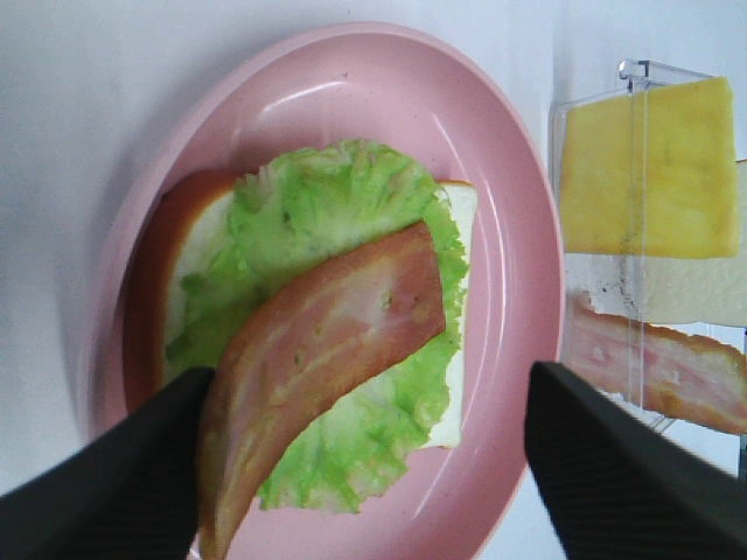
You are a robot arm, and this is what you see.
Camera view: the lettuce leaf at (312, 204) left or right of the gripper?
Left

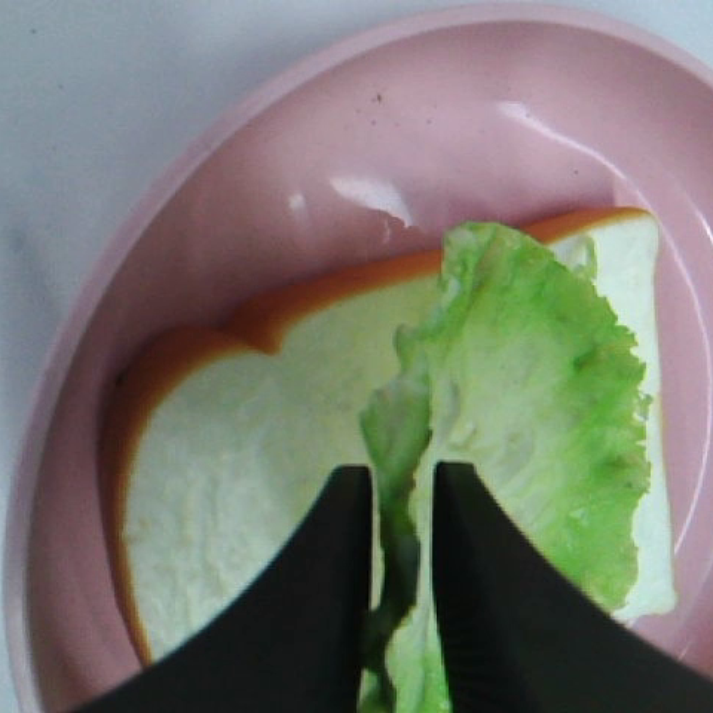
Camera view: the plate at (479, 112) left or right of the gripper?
Right

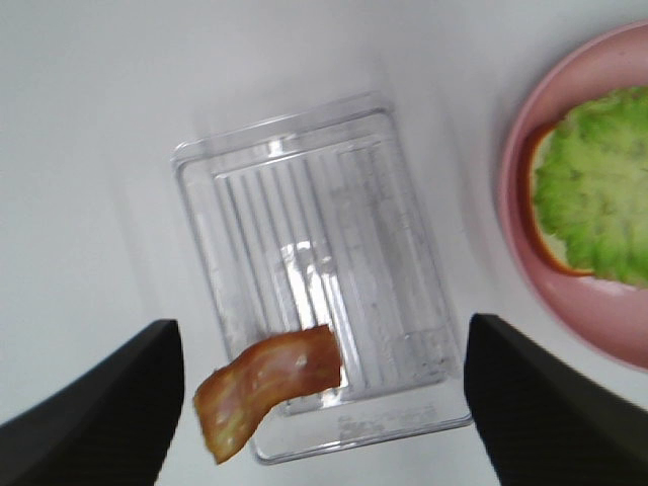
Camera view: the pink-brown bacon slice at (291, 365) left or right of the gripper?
Left

